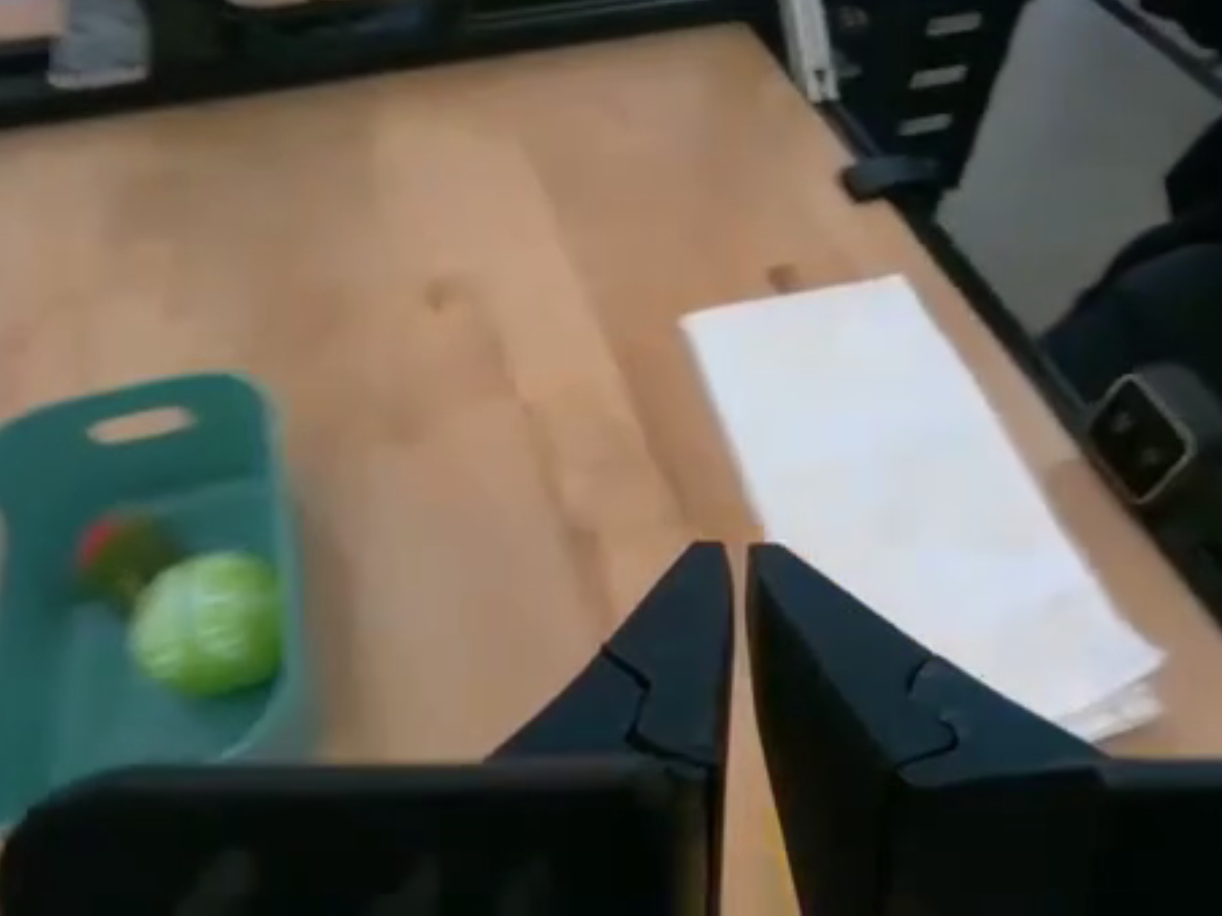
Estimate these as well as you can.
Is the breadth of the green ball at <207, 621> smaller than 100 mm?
Yes.

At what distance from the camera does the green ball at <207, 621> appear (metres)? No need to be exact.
0.29 m.

